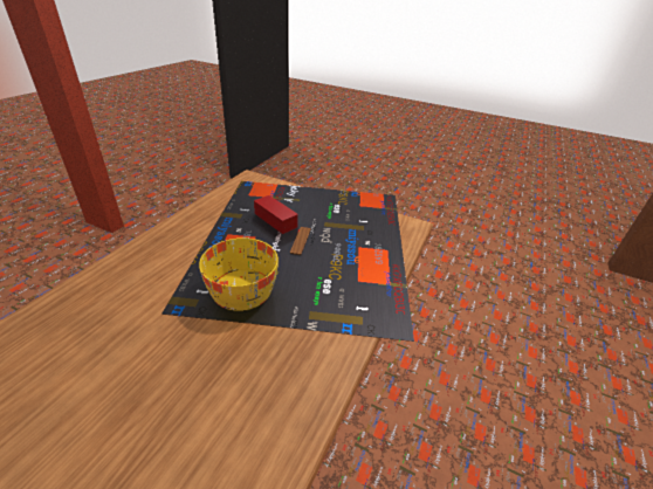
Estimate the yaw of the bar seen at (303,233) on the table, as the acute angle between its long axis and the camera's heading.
7 deg.
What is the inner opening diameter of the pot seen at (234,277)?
0.121 m.
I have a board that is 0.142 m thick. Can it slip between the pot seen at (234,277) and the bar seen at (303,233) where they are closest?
No.
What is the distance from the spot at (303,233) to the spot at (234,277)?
0.187 m.
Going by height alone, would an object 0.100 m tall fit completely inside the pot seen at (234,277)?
No.
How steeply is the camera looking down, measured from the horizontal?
36 deg.
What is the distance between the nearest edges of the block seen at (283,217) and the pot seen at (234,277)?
0.120 m.
